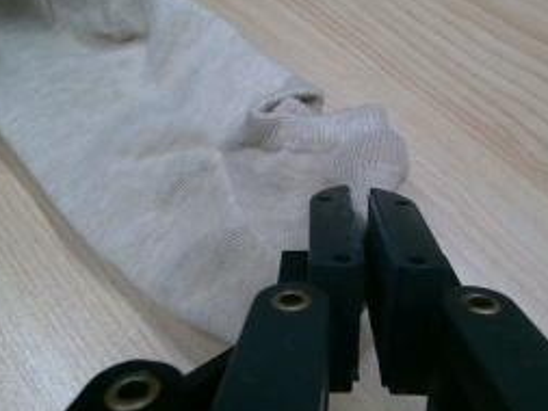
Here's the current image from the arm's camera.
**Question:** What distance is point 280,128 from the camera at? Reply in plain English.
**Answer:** Depth: 0.149 m.

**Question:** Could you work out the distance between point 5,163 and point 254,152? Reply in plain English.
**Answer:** It comes to 0.084 m.

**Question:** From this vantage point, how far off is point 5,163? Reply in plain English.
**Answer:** 0.164 m or so.

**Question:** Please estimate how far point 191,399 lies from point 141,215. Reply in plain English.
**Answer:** approx 0.084 m

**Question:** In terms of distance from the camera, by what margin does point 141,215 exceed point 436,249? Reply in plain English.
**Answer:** 0.062 m more distance.

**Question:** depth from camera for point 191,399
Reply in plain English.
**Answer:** Looks like 0.062 m.

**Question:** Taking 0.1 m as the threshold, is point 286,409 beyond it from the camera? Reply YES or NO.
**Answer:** NO

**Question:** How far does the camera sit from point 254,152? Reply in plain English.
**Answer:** Close to 0.151 m.

